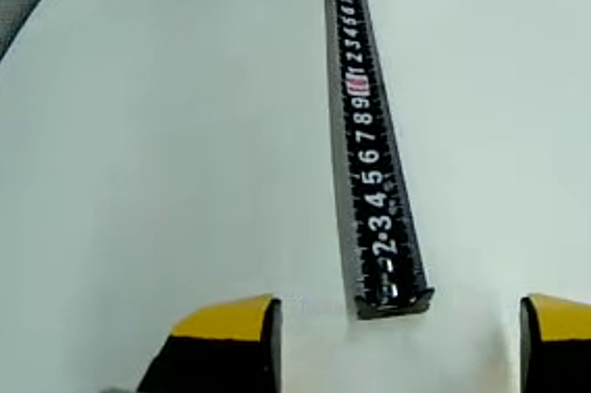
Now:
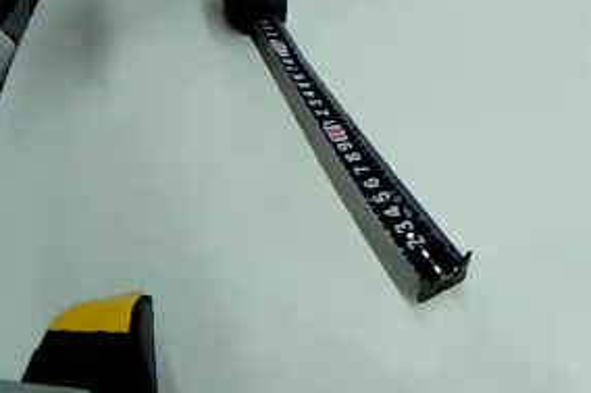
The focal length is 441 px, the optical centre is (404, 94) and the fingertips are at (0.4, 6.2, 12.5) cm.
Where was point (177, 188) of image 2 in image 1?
[179, 101]
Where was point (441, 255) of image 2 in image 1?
[405, 275]
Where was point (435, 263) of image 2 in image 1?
[394, 282]
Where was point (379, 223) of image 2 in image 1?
[352, 209]
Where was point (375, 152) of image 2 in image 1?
[389, 120]
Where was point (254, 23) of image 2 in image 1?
out of view
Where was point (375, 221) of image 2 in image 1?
[349, 205]
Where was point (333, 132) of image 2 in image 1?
[356, 83]
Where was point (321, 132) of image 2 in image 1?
[341, 80]
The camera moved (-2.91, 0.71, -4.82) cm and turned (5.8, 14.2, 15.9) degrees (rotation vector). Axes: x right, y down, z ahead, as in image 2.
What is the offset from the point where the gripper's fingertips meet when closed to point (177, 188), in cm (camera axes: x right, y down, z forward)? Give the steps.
In image 1: (179, 101)
Lens distortion: large, but it mostly cancels out here
With the camera's turn undone = (179, 101) rotated by (-5.8, -14.2, -15.9) degrees = (34, 242)
Disparity in x = 34 - 177 = -143 px
Pixels from centre = 34 - 404 = -370 px
Depth = (focal length * move right - pixels from centre * move ahead) / disparity = (441 * (-2.91) - (-370) * (-4.82)) / (-143) = (-1283.31 - 1783.4) / (-143) = -3066.71 / (-143) = 21.4 cm
Right of the camera: about -12.4 cm
Down from the camera: about 5.1 cm
From the fingertips = (right, down, depth) - fingertips = (-12.4, 5.1, 21.4) - (0.4, 6.2, 12.5) = (-12.8, -1.1, 8.9) cm
Would closing now pinch that exact spot? no
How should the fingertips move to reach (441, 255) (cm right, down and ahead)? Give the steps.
In image 1: (405, 275)
Lens distortion: small
With the camera's turn undone = (405, 275) rotated by (-5.8, -14.2, -15.9) degrees = (353, 341)
Disparity in x = 353 - 441 = -88 px
Pixels from centre = 353 - 404 = -51 px
Depth = (focal length * move right - pixels from centre * move ahead) / disparity = (441 * (-2.91) - (-51) * (-4.82)) / (-88) = (-1283.31 - 245.82) / (-88) = -1529.13 / (-88) = 17.4 cm
Right of the camera: about 1.5 cm
Down from the camera: about 6.7 cm
From the fingertips = (right, down, depth) - fingertips = (1.5, 6.7, 17.4) - (0.4, 6.2, 12.5) = (1.1, 0.5, 4.9) cm
Would closing now pinch that exact spot? no
